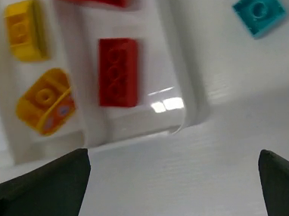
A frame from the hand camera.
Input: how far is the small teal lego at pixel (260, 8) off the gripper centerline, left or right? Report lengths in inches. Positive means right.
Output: 2.6
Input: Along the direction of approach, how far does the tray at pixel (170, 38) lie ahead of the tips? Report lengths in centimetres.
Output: 15.9
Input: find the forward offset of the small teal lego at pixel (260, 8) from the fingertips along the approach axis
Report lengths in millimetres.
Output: 144
